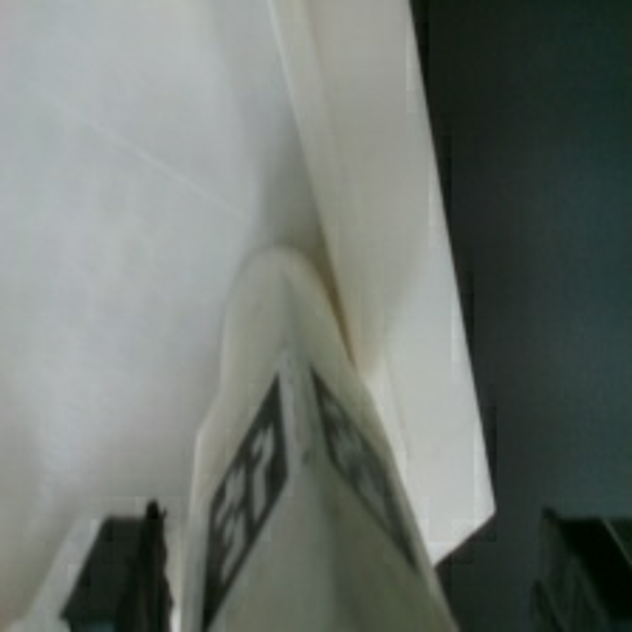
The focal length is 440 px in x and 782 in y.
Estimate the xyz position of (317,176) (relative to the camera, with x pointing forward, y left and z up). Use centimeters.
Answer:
(10.5, 0.1, 1.8)

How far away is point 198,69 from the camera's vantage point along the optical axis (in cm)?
12.0

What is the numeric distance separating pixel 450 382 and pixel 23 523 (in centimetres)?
12.9

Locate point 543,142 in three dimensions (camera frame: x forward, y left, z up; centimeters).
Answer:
(14.2, -7.1, 3.0)

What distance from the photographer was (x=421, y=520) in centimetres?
12.8

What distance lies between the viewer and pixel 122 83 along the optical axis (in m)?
0.117

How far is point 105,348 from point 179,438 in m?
0.026

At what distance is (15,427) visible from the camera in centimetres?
13.0

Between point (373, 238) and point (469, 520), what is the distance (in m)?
0.058

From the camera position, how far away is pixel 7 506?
13.4cm

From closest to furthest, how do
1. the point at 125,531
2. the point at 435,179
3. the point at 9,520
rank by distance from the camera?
the point at 125,531
the point at 435,179
the point at 9,520

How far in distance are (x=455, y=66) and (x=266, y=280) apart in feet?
0.219

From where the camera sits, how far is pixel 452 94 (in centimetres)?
13.4

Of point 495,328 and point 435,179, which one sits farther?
point 495,328

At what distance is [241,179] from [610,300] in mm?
131

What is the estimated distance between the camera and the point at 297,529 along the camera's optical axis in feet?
0.212

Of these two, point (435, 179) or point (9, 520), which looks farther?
point (9, 520)

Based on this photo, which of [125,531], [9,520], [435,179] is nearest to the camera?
[125,531]

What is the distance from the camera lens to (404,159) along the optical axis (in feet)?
0.352

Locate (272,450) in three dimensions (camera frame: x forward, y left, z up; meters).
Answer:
(0.078, 0.008, -0.014)

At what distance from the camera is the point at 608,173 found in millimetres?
149

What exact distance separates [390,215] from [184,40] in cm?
6.0

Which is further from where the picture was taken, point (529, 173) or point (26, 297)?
point (529, 173)
